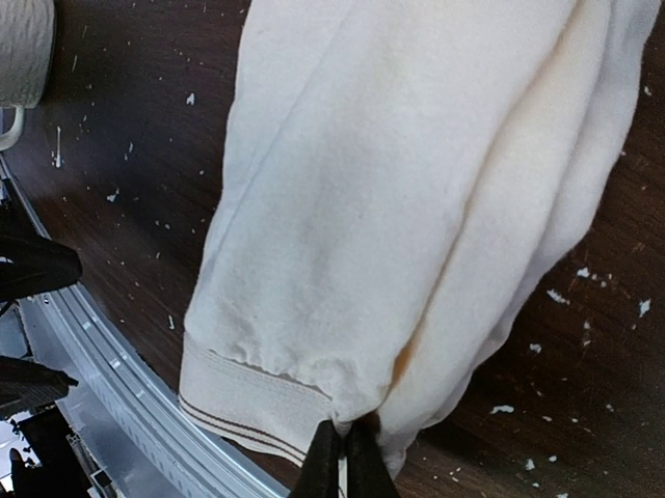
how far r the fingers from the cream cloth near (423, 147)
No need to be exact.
Approximately 8 cm.
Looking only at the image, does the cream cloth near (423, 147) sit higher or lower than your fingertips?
Higher.
